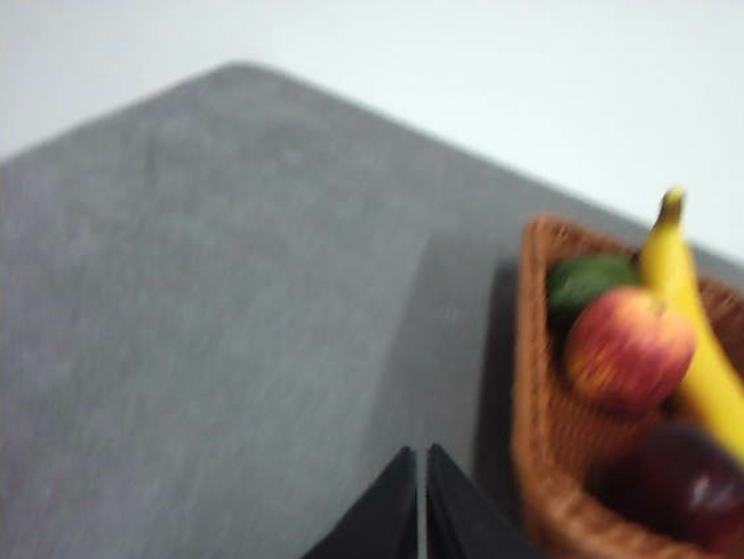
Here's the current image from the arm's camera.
> Would nudging the red-orange fruit at (627, 348) a little to the left in the camera's view make the gap between the red-orange fruit at (627, 348) and the gripper larger or smaller?
smaller
> Moving sideways, through which edge could the yellow banana at (703, 345) leave the frame after the shorter trip: left or right?
right
> If a depth image from this camera shows near things brighter, would the plum at (684, 485) appear brighter than the yellow banana at (703, 345)?
yes
